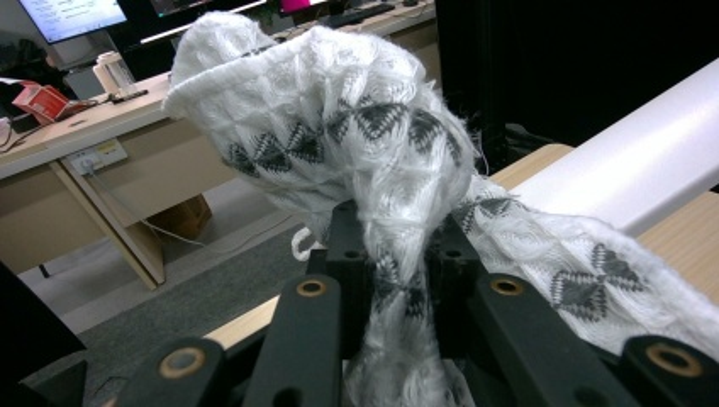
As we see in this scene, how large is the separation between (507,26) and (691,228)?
1.164 meters

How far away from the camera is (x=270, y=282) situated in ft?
5.060

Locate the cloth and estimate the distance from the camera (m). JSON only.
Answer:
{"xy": [356, 143], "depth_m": 0.086}

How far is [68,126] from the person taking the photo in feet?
4.446

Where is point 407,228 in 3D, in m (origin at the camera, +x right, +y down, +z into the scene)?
(0.010, 0.005, 0.080)

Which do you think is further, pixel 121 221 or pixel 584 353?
pixel 121 221

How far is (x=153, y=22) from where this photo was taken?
1628mm

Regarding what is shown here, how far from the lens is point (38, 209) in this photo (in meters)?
1.338

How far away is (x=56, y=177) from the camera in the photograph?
4.315 ft

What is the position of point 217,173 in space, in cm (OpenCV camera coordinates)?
(-61.6, -13.2, 160.3)

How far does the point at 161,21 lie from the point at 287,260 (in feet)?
3.968

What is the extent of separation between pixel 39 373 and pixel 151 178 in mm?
833

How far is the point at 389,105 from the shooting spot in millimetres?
87

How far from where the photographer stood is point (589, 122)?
4.284ft

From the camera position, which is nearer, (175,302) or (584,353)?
(584,353)

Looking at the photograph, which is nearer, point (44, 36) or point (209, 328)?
point (209, 328)

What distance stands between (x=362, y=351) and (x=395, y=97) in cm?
5.8

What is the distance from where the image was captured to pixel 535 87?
1434 millimetres
